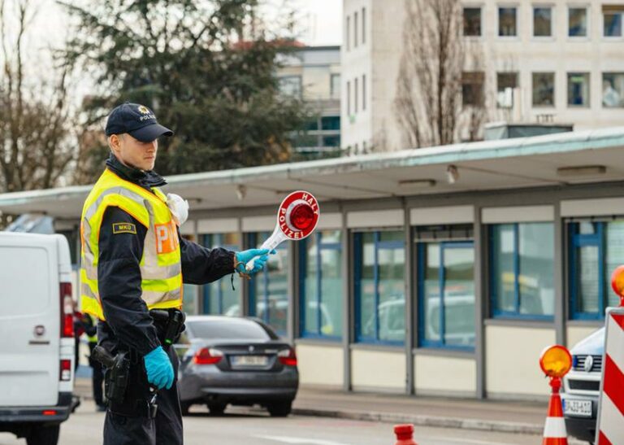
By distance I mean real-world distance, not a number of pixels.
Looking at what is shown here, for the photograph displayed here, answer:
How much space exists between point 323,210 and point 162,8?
21.3 m

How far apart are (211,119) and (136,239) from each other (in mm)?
40892

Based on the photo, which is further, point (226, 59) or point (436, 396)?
point (226, 59)

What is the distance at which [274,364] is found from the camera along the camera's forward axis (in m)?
22.2

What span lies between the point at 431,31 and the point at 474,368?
3300 cm

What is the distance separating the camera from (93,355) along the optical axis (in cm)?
683

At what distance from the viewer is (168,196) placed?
7.12 m

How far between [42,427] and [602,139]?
22.7 ft

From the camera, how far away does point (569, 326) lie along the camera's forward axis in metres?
22.7

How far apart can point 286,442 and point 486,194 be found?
8213mm

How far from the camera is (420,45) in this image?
184 ft

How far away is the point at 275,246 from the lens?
713cm

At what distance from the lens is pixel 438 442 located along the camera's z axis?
1680 cm

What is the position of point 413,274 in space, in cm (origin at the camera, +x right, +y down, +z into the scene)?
(158, 81, 2638)

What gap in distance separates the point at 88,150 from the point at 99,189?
40.8 m

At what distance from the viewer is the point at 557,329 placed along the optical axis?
22828mm

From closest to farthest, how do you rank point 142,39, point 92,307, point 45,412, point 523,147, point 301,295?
point 92,307 → point 45,412 → point 523,147 → point 301,295 → point 142,39

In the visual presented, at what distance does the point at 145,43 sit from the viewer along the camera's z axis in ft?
158

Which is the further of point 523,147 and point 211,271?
point 523,147

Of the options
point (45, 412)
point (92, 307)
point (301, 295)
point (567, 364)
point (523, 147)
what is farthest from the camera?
point (301, 295)

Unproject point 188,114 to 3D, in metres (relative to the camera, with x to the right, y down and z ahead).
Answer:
(-3.46, -3.02, 47.09)

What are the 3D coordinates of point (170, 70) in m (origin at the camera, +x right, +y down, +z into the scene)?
(-4.11, -4.40, 48.91)
